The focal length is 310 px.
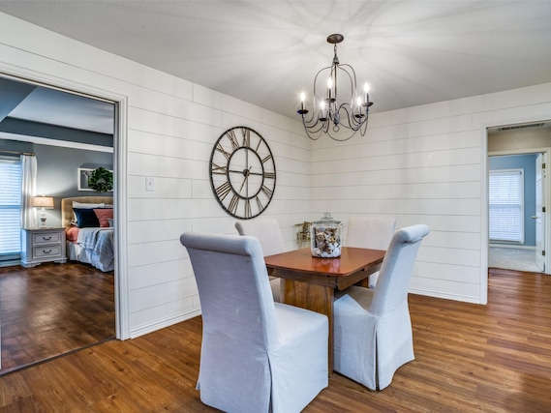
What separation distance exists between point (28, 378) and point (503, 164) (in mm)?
8929

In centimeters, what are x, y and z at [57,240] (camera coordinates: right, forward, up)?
(-397, 573, -62)

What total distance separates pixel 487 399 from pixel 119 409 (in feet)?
6.78

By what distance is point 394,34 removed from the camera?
2.19m

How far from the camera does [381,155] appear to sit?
4.05 meters

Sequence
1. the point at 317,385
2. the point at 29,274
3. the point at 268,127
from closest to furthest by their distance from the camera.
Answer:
1. the point at 317,385
2. the point at 268,127
3. the point at 29,274

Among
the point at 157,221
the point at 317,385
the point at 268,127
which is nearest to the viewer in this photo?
the point at 317,385

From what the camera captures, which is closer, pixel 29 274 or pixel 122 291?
pixel 122 291

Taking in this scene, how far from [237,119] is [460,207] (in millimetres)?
2726

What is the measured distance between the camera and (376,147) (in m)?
4.09

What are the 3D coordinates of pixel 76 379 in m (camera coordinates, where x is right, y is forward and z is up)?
(-1.29, 2.03, -1.12)

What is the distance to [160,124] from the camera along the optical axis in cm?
285

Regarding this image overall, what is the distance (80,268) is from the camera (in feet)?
17.4

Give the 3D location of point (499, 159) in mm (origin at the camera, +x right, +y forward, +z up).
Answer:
(5228, 7240, 1109)

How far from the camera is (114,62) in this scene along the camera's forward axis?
8.33 feet

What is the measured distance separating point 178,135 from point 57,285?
2.93 m

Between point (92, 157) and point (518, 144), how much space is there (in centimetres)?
775

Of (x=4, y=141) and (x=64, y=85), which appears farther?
(x=4, y=141)

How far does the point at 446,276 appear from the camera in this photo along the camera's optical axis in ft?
11.9

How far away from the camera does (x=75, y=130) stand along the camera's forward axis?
6035 mm

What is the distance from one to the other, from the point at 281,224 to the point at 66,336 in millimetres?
2564

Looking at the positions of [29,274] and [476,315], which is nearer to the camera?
[476,315]

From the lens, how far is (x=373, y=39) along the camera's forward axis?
226 centimetres
